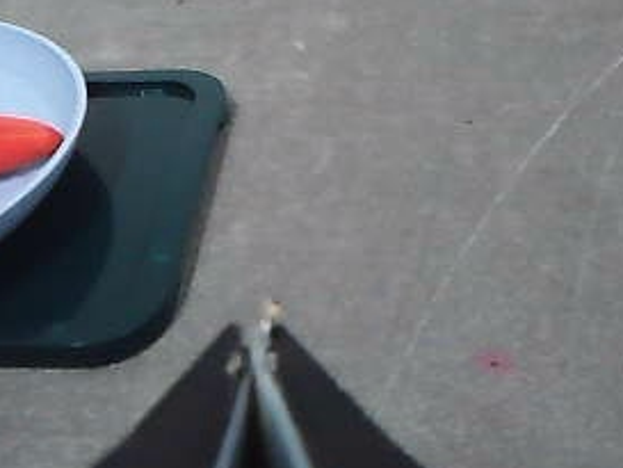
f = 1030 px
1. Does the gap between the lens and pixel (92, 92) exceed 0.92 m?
no
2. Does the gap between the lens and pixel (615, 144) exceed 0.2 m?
yes
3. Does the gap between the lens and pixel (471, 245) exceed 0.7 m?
no
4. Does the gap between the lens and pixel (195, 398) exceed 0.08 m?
yes
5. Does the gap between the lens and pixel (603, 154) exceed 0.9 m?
no
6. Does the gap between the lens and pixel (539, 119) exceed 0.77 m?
no
